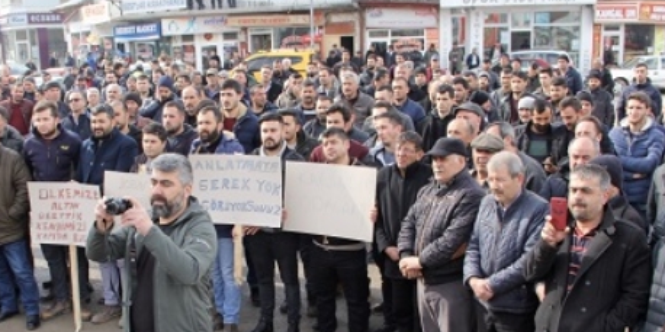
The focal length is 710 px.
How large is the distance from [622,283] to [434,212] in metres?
1.28

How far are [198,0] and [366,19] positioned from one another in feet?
25.8

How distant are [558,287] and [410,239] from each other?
3.93 feet

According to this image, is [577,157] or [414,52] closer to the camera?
[577,157]

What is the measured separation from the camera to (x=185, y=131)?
22.4 feet

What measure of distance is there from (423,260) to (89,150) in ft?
11.9

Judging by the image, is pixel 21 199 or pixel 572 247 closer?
pixel 572 247

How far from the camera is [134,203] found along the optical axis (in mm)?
3321

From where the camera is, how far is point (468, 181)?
479cm

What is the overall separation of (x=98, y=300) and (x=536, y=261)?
15.9 ft

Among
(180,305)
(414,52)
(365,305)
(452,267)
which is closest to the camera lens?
(180,305)

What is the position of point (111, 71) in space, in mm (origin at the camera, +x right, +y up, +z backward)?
(-5145, 2196, -16156)

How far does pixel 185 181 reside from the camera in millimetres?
3709

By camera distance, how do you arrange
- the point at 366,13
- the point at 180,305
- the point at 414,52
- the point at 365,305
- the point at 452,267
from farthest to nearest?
the point at 366,13
the point at 414,52
the point at 365,305
the point at 452,267
the point at 180,305

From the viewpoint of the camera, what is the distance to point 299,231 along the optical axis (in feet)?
19.6

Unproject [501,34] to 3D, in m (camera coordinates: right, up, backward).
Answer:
(7.53, 5.91, -32.41)

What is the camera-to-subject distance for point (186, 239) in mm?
3655

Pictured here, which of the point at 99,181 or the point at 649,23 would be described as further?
the point at 649,23

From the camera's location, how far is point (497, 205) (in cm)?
445

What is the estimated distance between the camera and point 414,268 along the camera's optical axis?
4820 mm

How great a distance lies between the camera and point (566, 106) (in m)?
7.05

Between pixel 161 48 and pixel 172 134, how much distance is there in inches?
1159

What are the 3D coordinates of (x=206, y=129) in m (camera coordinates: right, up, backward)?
(-1.13, 0.33, -6.31)
